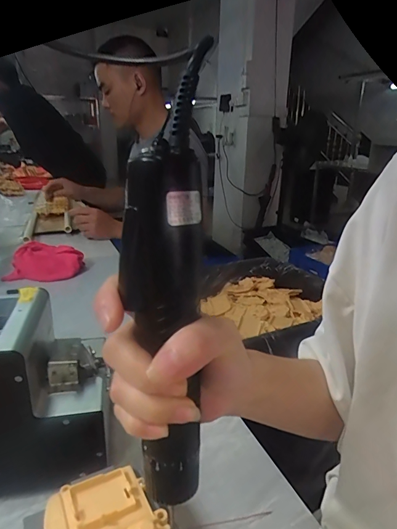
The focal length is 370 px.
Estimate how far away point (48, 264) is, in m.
0.793
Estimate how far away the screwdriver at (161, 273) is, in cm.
20.3
